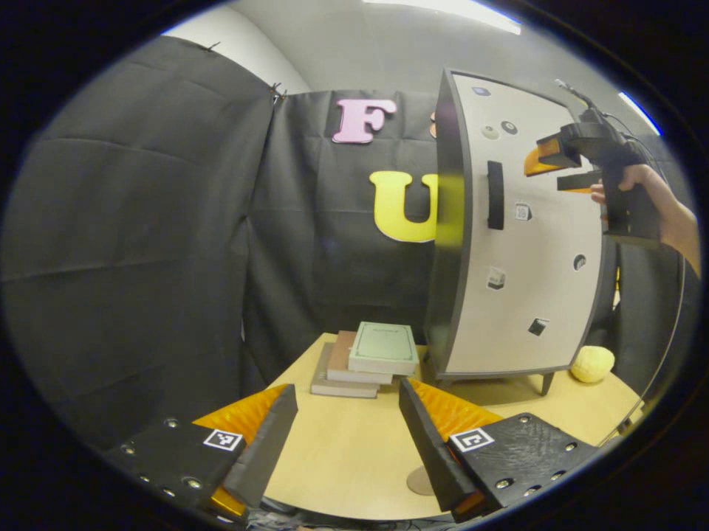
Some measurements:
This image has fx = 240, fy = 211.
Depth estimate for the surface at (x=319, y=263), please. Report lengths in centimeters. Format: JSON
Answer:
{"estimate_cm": 98.0}
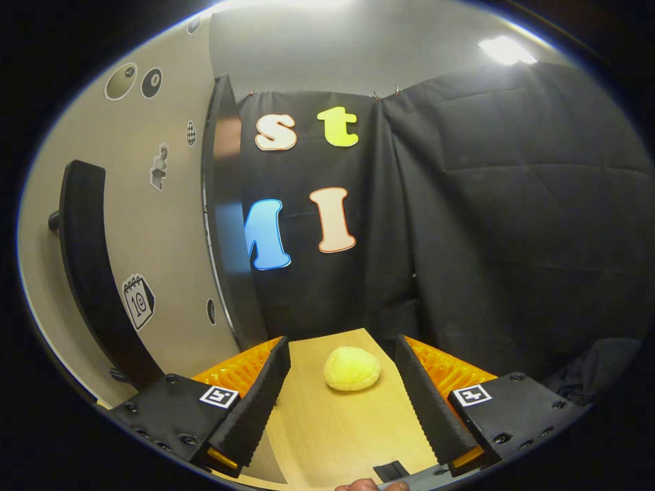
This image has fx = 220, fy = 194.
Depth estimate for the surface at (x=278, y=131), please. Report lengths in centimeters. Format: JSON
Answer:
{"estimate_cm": 85.0}
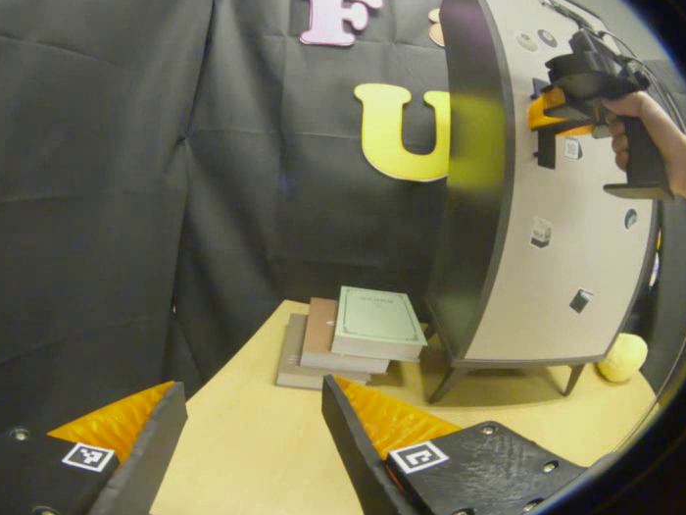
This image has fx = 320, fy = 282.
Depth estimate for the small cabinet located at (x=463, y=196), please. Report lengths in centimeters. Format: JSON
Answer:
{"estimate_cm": 60.9}
